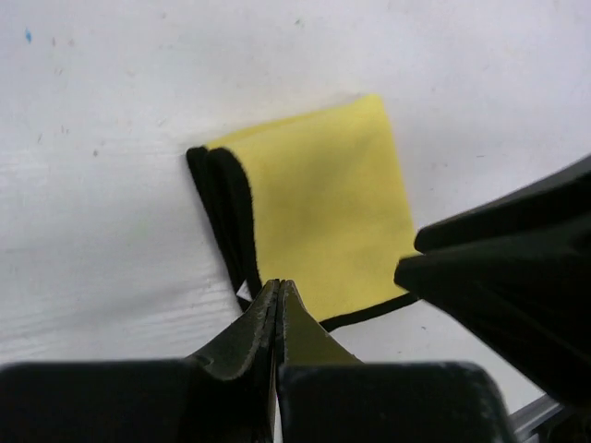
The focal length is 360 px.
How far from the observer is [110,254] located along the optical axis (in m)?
0.202

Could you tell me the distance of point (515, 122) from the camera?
36.0cm

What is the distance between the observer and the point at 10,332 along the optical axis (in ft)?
0.600

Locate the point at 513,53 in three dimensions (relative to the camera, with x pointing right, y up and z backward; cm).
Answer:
(21.1, 17.0, -35.4)

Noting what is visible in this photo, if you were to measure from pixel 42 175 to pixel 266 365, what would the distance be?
0.182 m

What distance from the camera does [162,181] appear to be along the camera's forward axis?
213 millimetres

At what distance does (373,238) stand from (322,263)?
0.150 feet

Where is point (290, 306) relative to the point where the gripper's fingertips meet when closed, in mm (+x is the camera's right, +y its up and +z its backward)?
(5, 0, 40)

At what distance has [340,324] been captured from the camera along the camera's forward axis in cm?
26.4

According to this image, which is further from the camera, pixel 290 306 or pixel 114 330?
pixel 114 330

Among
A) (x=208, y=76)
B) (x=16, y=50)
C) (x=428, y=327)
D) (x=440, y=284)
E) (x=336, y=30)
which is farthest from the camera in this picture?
(x=428, y=327)

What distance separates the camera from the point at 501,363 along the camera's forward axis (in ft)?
1.207

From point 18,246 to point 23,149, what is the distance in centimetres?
5.0

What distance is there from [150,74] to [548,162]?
0.401 m

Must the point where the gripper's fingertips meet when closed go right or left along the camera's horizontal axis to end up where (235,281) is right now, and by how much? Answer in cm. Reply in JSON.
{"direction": "left", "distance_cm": 3.4}

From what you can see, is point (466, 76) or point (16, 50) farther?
point (466, 76)

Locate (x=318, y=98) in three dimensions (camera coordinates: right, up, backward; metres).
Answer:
(0.012, 0.090, -0.257)

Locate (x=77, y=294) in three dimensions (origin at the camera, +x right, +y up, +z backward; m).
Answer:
(-0.123, -0.039, -0.195)

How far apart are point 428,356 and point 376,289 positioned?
10.3cm

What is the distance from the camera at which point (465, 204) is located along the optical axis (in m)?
0.332

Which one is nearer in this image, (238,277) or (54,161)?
(54,161)

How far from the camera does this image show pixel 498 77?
1.132 ft

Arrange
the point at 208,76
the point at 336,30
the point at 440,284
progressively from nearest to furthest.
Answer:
the point at 440,284 → the point at 208,76 → the point at 336,30

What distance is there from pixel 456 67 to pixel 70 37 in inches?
11.60

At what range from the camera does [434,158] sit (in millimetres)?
311

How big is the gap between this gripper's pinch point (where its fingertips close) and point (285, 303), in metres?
0.037

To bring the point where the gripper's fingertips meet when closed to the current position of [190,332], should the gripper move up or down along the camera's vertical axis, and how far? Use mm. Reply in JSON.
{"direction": "down", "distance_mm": 43}
